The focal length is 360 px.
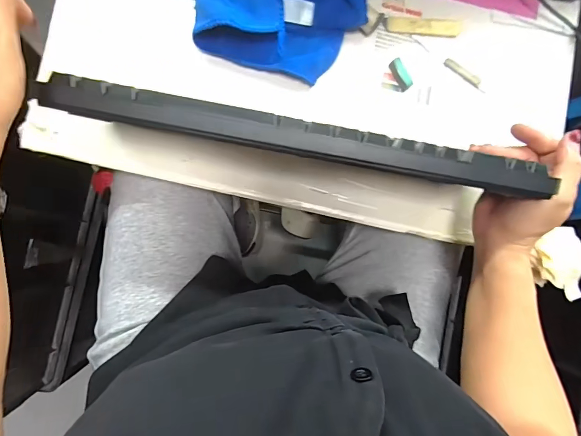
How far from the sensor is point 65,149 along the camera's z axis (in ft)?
1.338

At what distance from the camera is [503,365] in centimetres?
35.2

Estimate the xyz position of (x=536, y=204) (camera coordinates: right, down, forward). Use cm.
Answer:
(22.3, -1.2, 33.1)

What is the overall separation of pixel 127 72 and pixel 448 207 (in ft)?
1.390

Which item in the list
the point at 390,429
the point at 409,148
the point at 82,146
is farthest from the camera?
the point at 82,146

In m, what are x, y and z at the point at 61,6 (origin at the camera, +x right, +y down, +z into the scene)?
(-0.264, -0.242, 0.416)

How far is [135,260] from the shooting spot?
443mm

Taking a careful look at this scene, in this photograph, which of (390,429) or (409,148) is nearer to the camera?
(390,429)

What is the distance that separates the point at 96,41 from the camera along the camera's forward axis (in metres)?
0.427

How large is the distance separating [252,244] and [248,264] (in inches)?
8.59

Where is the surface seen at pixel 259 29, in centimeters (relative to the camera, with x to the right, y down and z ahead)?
(-3.5, -20.8, 40.1)

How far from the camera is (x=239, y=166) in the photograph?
44.3 centimetres

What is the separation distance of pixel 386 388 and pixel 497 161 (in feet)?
0.727

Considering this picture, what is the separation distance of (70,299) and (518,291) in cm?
74.8

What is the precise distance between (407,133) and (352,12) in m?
0.153

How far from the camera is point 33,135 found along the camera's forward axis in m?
0.406

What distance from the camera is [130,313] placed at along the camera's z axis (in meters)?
0.435

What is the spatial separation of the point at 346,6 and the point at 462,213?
0.277 metres

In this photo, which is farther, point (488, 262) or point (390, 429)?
point (488, 262)

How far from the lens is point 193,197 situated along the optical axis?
18.35 inches

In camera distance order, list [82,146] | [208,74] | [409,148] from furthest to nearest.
1. [208,74]
2. [82,146]
3. [409,148]

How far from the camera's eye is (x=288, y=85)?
44.9cm

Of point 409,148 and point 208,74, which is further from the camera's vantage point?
point 208,74
